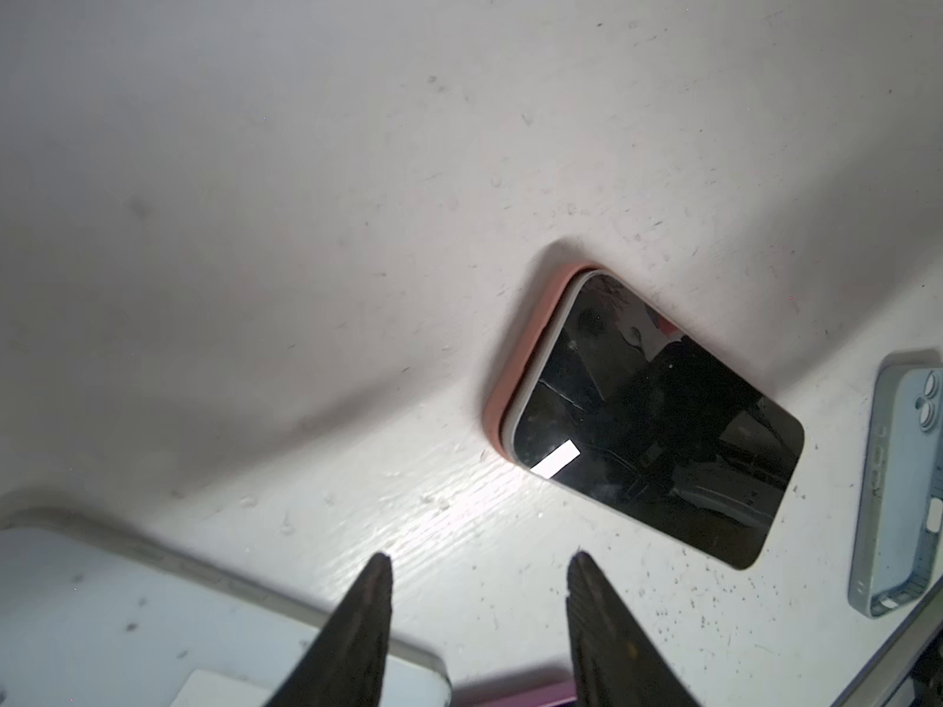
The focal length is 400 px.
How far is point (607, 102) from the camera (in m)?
0.147
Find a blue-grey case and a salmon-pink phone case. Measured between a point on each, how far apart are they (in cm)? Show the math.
Blue-grey case: at (919, 393), depth ≈ 24.2 cm
Salmon-pink phone case: at (510, 379), depth ≈ 14.5 cm
Gap in the image plane ≈ 25.8 cm
Depth gap = 24.2 − 14.5 = 9.7 cm
Straight-line distance = √(gap in the image plane² + depth gap²) = √(25.8² + 9.7²) = 27.6 cm
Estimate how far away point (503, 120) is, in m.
0.134
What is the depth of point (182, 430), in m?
0.113
